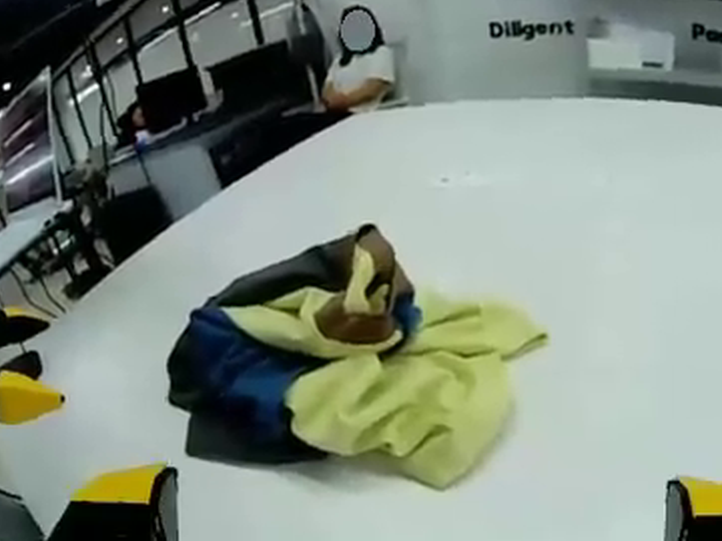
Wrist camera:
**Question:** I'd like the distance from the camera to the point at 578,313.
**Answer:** The depth of the point at 578,313 is 28.2cm.

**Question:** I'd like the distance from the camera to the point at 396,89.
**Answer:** The depth of the point at 396,89 is 211.8cm.

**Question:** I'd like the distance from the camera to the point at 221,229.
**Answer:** The depth of the point at 221,229 is 62.9cm.

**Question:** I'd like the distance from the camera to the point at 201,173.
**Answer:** The depth of the point at 201,173 is 216.2cm.

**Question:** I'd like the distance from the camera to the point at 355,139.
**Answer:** The depth of the point at 355,139 is 91.7cm.

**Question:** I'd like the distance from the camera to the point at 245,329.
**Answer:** The depth of the point at 245,329 is 25.7cm.

